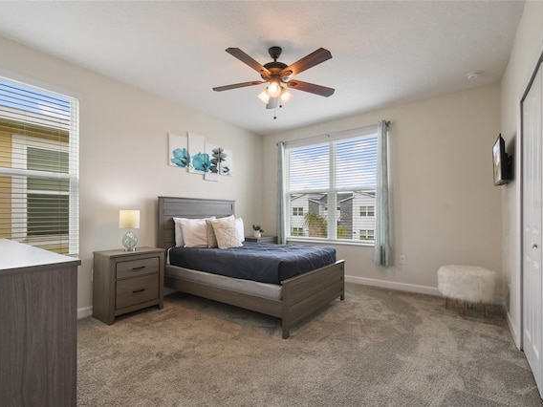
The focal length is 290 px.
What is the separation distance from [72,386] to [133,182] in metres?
2.90

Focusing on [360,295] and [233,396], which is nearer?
[233,396]

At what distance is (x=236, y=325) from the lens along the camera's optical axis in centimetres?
291

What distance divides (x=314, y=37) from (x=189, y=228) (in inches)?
108

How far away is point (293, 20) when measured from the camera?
241 centimetres

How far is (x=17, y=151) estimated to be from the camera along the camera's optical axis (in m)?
2.74

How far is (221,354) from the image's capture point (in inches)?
90.8

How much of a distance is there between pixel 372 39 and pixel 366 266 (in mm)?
3223

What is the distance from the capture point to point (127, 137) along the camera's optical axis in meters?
3.60

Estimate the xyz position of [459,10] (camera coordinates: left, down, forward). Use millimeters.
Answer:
(-1497, -1547, 2332)

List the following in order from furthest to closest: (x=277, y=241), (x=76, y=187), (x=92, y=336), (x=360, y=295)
(x=277, y=241) > (x=360, y=295) > (x=76, y=187) > (x=92, y=336)

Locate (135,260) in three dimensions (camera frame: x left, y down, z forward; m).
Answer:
(1.52, 0.63, 3.14)

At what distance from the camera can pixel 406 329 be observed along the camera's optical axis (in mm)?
2876

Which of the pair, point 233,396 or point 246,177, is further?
point 246,177

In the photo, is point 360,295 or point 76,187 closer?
point 76,187

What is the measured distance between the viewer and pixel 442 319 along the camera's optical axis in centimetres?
313

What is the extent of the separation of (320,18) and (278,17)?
351mm

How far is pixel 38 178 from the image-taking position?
287 centimetres

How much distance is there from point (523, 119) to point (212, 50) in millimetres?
2840

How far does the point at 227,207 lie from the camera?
16.4 ft

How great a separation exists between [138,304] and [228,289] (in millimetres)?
1033

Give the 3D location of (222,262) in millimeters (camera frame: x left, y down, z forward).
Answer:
(565, 669, 3232)

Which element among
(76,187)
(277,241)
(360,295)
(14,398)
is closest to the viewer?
(14,398)
